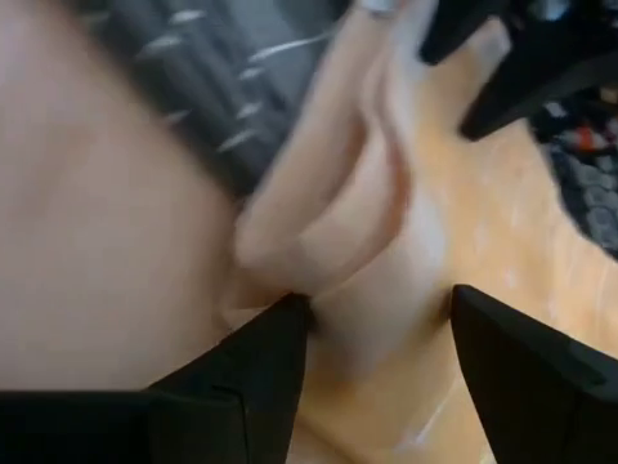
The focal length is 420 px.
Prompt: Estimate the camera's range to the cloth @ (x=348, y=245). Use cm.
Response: 10.9 cm

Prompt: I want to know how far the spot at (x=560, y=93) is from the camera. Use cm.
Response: 17.8 cm

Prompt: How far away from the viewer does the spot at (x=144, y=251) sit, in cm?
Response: 10.5 cm

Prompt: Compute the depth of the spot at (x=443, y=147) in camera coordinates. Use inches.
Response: 7.1 in

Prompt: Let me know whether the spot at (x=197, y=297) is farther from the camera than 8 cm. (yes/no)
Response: yes

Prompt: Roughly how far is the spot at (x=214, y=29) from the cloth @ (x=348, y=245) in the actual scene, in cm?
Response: 7.6 cm

